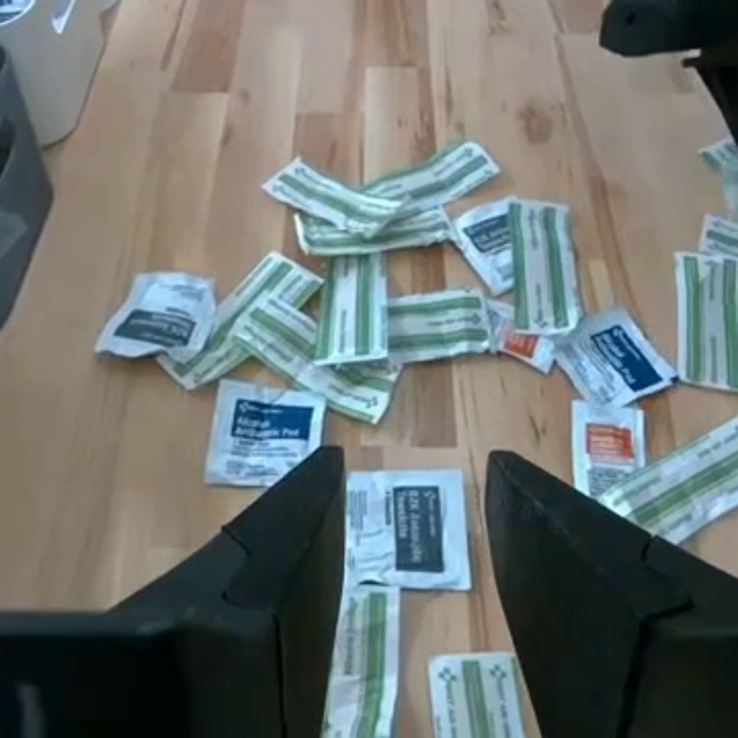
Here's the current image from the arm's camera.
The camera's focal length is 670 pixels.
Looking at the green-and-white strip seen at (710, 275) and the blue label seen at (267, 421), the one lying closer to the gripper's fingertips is the blue label.
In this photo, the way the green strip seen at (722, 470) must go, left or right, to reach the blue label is left.
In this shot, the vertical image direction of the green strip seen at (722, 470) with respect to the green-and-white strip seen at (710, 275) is down.
